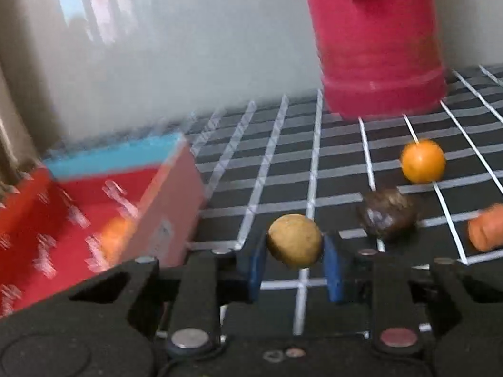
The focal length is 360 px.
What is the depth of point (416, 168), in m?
0.239
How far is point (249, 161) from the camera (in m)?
0.342
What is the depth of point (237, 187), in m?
0.305
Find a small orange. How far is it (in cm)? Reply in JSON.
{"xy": [422, 159], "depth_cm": 23.8}
